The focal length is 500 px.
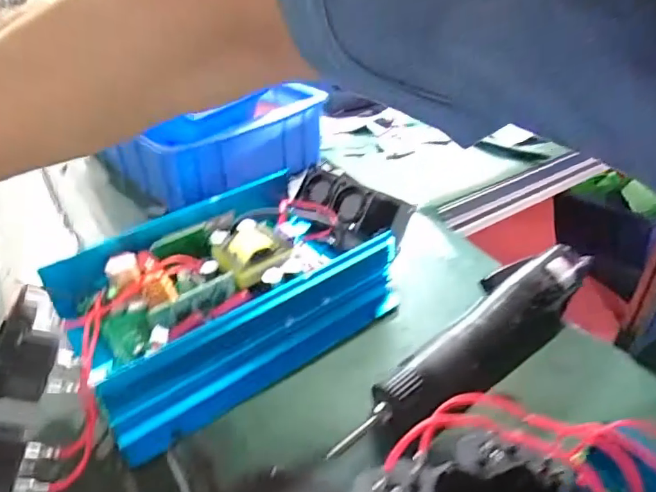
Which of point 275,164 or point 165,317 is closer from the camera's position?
point 165,317

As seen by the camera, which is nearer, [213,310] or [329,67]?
[329,67]

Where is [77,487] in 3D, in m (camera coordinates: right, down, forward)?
(-0.140, 0.134, 0.279)

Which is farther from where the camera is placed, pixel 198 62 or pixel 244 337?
pixel 244 337

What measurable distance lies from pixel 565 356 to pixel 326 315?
6.54 inches

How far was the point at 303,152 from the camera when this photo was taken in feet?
1.748

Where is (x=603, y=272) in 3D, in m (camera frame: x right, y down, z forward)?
(0.597, 0.056, 1.090)

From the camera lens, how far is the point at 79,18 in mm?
213

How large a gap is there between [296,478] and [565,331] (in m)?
0.220

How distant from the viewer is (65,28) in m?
0.216

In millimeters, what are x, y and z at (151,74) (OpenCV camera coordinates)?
(-84, -82, 239)

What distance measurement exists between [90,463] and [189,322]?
97mm

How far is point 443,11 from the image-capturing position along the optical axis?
202mm

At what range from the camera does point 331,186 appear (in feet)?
1.416

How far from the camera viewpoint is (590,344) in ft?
1.164

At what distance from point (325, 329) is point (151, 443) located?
13.2 cm

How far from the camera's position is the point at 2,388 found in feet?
0.933

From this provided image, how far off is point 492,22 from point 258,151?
0.338m

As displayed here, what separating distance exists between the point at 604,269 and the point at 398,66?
1046 mm

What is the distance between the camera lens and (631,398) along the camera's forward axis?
31.7 centimetres

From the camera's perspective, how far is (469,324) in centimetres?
32.8

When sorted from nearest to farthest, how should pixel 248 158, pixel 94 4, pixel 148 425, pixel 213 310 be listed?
pixel 94 4
pixel 148 425
pixel 213 310
pixel 248 158

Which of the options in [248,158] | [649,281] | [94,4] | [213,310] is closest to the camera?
[94,4]
